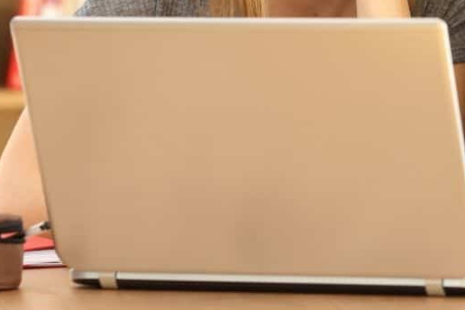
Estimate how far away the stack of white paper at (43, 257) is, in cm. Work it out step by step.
Edge pixels: (22, 262), (61, 259)
Physical span ≈ 3.7 cm
Apparent span = √((61 − 22)² + (262 − 259)²) = 39 px
Focal length ≈ 2760 px
Depth = focal length × physical span / apparent span = 2760 × 3.7 / 39 = 261.8 cm
